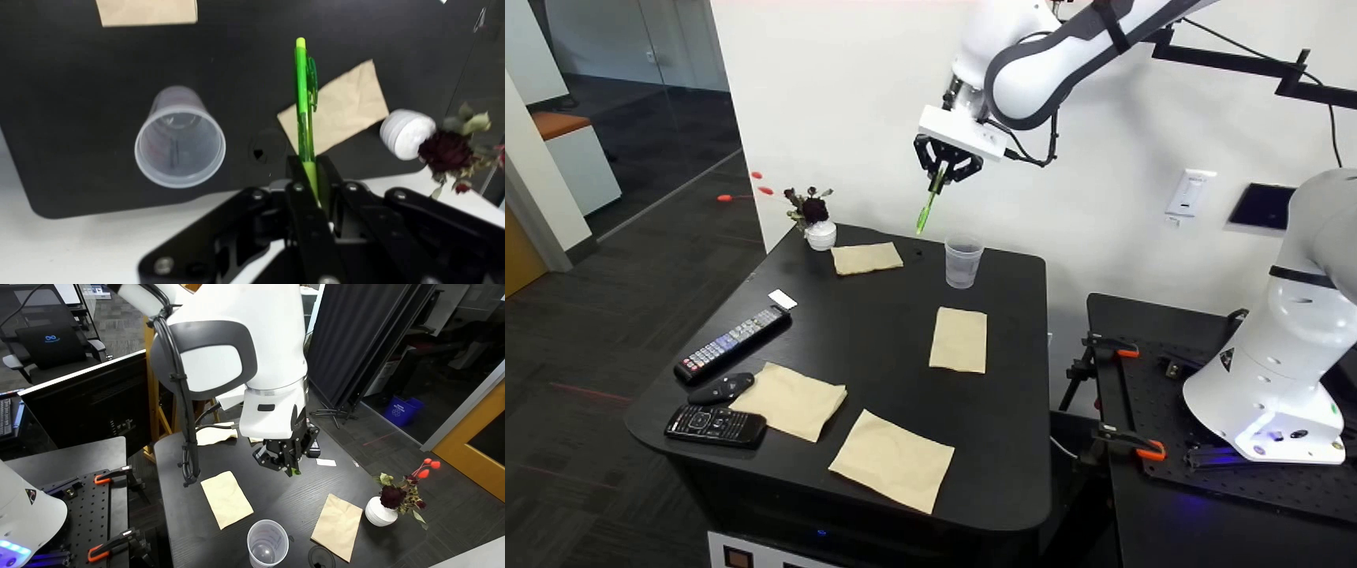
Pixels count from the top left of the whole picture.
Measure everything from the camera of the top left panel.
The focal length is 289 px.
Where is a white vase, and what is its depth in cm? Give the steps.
Position in the image: (408, 132)
Endpoints: (391, 152), (418, 112)
Size in the image = sqrt((418 - 391)^2 + (152 - 112)^2) = 48 px
Real size ≈ 7.9 cm
Depth = focal length * real size / size in the image = 289 * 7.9 / 48 = 47.6 cm
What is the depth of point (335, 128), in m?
0.49
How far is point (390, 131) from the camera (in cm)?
49.2
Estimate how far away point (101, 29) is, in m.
0.33
